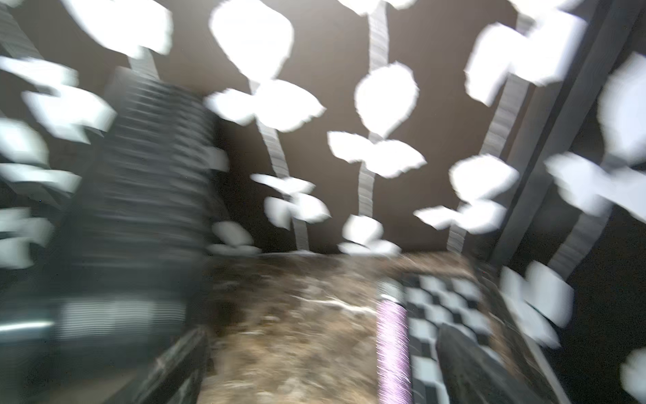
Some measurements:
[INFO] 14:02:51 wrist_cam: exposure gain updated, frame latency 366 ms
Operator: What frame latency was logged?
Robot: 366 ms
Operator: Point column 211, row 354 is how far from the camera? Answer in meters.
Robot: 0.454 meters
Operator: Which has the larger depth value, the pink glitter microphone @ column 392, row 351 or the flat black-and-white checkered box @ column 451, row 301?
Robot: the flat black-and-white checkered box
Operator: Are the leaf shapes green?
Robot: No, they're white.
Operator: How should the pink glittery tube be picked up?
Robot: Grip it gently around its middle, across its narrow side, and lift it straight up.
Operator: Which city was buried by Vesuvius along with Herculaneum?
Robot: Pompeii
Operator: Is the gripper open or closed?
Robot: The gripper is open, with its fingers apart.
